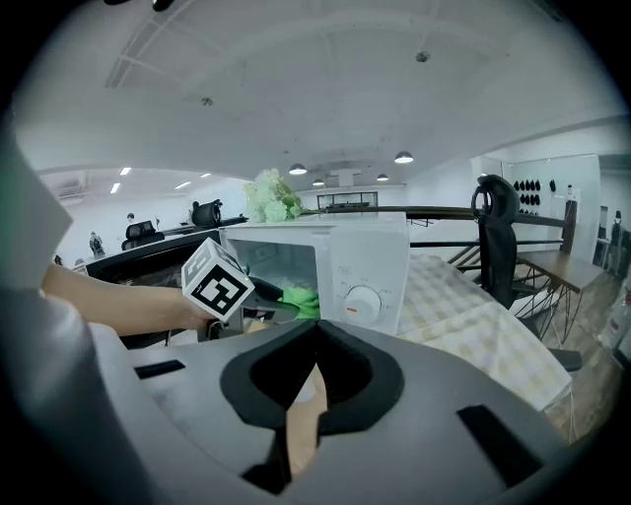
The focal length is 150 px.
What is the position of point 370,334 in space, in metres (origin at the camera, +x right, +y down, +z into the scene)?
(0.031, 0.051, 0.077)

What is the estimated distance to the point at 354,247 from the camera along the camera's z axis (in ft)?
0.497

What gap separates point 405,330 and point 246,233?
0.424 meters

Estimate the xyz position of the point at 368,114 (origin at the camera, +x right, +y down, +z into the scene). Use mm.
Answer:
(1274, -3302, 2865)

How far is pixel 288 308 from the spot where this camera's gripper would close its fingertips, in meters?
0.166

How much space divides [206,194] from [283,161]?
307.2 centimetres

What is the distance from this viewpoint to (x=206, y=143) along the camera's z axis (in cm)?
238.3

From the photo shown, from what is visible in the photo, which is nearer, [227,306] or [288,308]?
[227,306]

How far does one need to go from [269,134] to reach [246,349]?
4.319m

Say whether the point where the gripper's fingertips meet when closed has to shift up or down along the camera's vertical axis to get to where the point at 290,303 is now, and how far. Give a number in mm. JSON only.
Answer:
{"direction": "down", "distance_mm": 54}

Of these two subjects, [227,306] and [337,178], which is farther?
[337,178]

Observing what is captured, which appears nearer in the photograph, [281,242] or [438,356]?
[438,356]

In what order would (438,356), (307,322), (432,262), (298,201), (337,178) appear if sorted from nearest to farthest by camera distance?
(438,356), (307,322), (298,201), (432,262), (337,178)

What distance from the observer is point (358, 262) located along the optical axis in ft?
0.504

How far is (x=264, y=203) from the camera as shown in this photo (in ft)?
0.970

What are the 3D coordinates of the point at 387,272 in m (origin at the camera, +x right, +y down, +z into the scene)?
(0.070, 0.025, 0.138)

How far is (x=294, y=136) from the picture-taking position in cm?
346.0

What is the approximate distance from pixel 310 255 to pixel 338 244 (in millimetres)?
414

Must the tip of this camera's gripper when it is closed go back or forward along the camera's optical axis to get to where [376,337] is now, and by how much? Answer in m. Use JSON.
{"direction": "back", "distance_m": 0.033}

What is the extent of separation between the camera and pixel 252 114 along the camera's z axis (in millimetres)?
2325

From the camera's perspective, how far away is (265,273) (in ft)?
1.736

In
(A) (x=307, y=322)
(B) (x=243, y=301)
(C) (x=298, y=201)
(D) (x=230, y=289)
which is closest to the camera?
(A) (x=307, y=322)

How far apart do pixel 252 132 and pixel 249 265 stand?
382.5 cm

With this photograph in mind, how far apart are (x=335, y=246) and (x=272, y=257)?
0.438 metres

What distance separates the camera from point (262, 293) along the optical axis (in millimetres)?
259

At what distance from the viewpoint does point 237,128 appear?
8.183 feet

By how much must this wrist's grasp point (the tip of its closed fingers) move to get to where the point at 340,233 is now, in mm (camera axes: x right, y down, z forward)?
(32, -68, 50)
